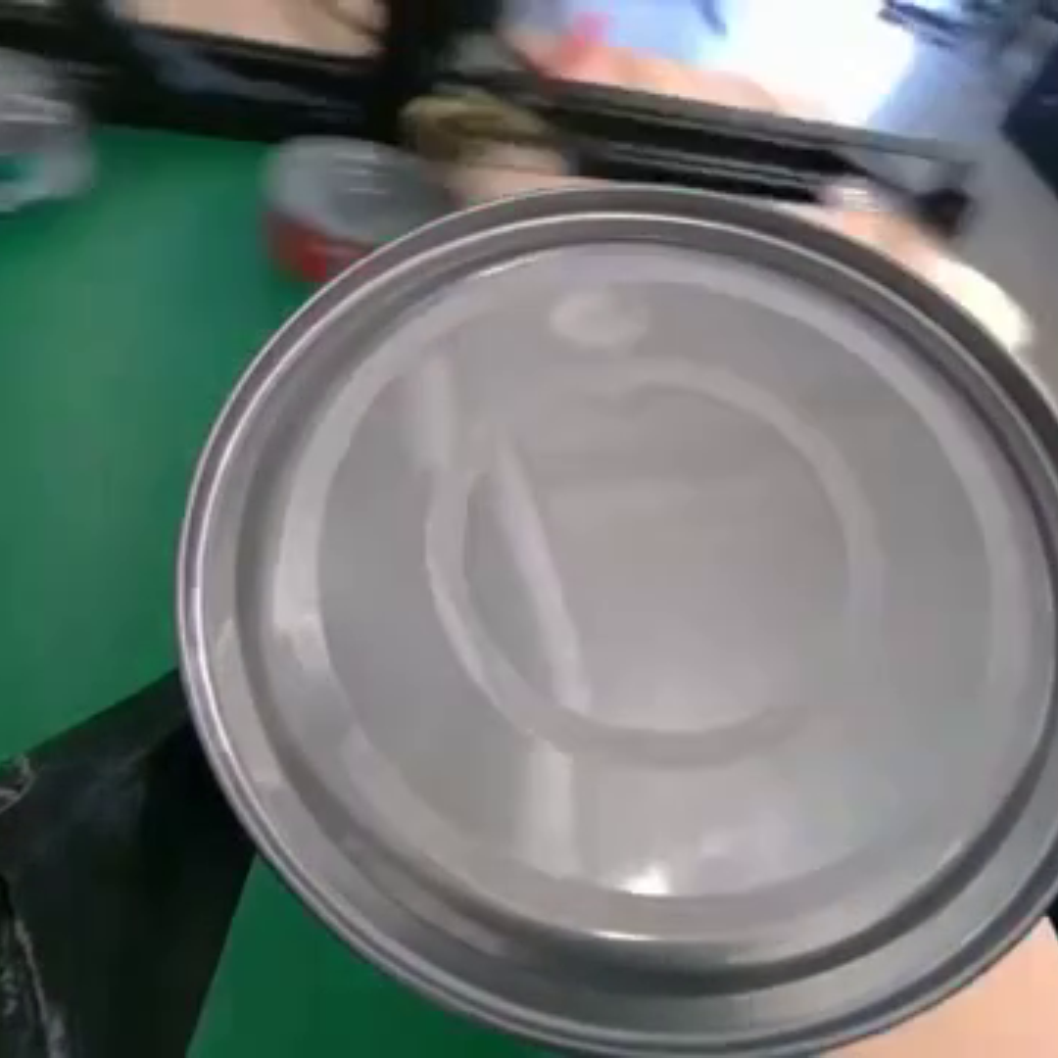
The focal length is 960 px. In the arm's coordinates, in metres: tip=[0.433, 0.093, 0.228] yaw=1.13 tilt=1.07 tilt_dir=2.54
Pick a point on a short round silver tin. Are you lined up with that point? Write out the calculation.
Short round silver tin: at (653, 601)
Spot straight below the gripper: (649, 691)
Gap right in the image ≈ -0.010 m
Gap up in the image ≈ -0.006 m (measured parallel to the ground, though from here the point appears above the landing spot)
Image right, in the arm's axes = (cos(yaw), sin(yaw)) = (cos(1.13), sin(1.13)) = (0.427, 0.904)
Image up, in the arm's axes = (-sin(yaw), cos(yaw)) = (-0.904, 0.427)
Move = gap right · image right + gap up · image up = -0.010 · (0.427, 0.904) + (-0.006) · (-0.904, 0.427) = (0.001, -0.012) m
New position = tip + move = (0.433, 0.093) + (0.001, -0.012) = (0.434, 0.081) m
Length of the move = √(0.001² + (-0.012)²) = 0.012 m
Lined up (within 0.02 m)? 0.012 < 0.02, so yes
